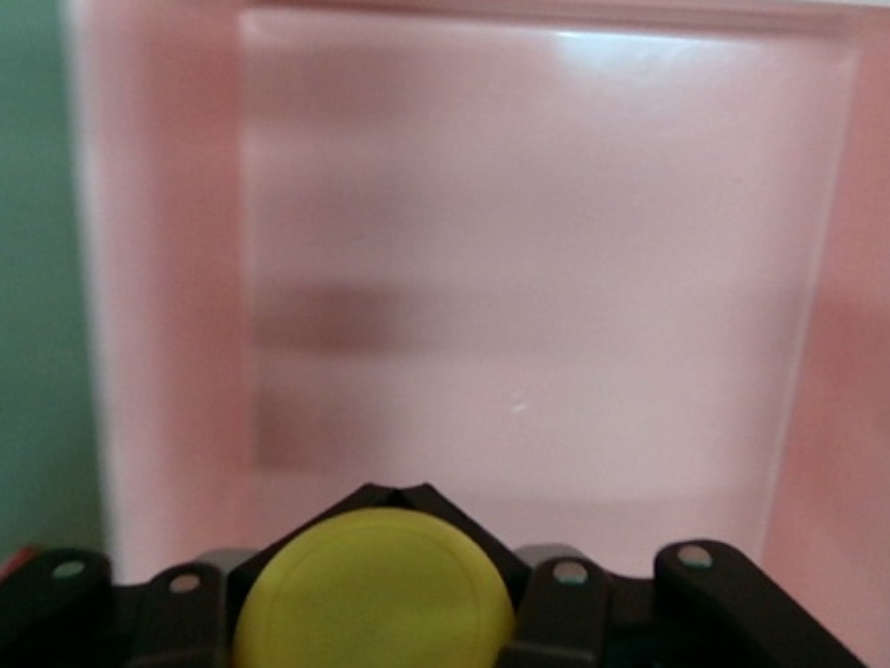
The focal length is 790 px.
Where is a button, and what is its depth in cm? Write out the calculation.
Pixel: (377, 616)
Endpoints: (243, 606), (512, 606)
Apparent span = 512 − 243 = 269 px
Real span ≈ 3.6 cm
Distance from the camera = focal length × real span ÷ apparent span = 790 × 3.6 ÷ 269 = 10.6 cm
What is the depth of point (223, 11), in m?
0.27
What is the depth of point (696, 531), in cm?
32.4
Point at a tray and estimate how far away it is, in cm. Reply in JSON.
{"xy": [154, 260], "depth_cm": 24.1}
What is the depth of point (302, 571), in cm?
11.0
